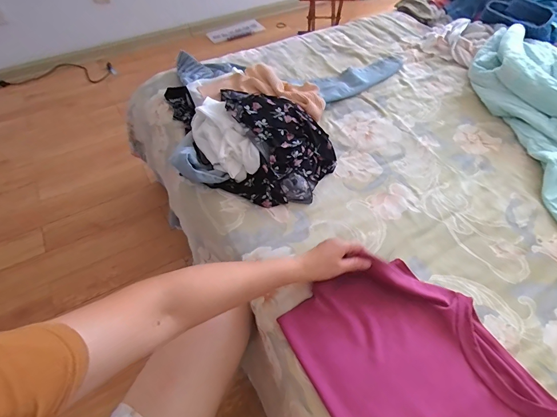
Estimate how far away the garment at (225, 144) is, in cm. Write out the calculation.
Edges: (198, 106), (251, 174)
True span ≈ 19.2 cm
Apparent span = √((251 - 198)² + (174 - 106)²) = 86 px
Focal length ≈ 330 px
Distance from the camera = focal length × true span / apparent span = 330 × 19.2 / 86 = 73.7 cm
